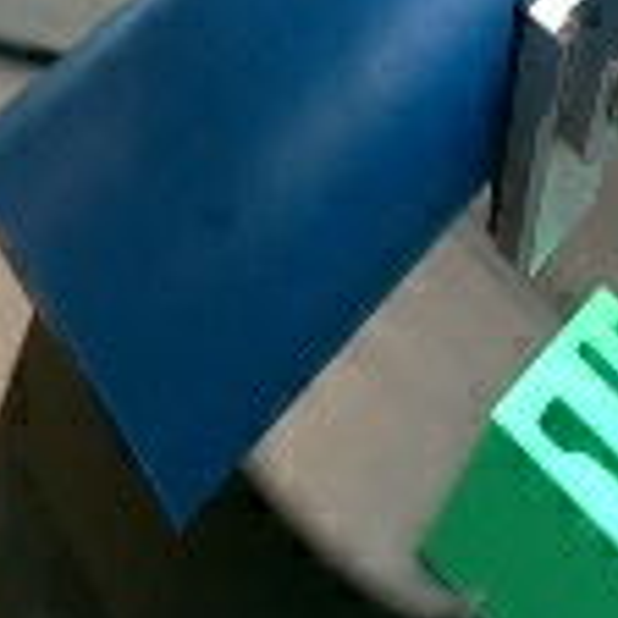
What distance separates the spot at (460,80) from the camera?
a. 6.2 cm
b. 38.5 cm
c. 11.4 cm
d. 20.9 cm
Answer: c. 11.4 cm
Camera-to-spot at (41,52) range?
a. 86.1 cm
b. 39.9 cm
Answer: b. 39.9 cm
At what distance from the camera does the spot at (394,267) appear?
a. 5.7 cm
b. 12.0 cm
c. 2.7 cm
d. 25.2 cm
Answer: b. 12.0 cm
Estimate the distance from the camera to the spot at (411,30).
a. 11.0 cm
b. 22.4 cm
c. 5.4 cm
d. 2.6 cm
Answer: a. 11.0 cm
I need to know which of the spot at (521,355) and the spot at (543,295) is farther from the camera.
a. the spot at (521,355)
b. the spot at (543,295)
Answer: b. the spot at (543,295)
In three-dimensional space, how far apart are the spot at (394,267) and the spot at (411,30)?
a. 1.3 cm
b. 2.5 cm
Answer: b. 2.5 cm
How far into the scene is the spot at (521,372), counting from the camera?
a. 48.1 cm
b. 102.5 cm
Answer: a. 48.1 cm
